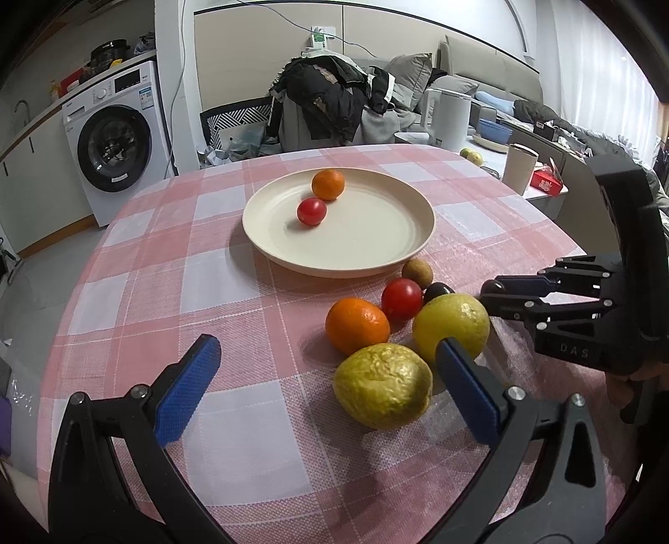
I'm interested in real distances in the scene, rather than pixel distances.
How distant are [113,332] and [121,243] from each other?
0.188m

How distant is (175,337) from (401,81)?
2.043 m

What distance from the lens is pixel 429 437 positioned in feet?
0.479

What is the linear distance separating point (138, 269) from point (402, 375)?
32.6 cm

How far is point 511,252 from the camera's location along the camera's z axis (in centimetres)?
29.2

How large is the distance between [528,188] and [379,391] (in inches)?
39.51

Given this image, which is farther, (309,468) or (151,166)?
(151,166)

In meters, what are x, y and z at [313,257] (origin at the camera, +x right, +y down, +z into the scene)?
(-0.015, -0.007, 0.279)

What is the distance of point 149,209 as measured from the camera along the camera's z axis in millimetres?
389

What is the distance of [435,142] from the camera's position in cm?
95.8

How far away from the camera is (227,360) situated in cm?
19.1

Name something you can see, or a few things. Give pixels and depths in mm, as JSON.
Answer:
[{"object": "smooth yellow fruit", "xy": [452, 327], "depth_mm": 159}, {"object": "wrinkled yellow fruit", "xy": [383, 385], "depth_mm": 128}, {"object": "red tomato", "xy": [402, 297], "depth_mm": 204}]

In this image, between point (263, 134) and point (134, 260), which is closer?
point (134, 260)

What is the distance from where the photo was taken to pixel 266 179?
1.450ft

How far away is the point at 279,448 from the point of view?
14.1cm

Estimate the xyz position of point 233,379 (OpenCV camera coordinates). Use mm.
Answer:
(-74, 91, 179)

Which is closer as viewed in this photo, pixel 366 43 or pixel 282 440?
pixel 282 440

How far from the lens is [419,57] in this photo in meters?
1.347
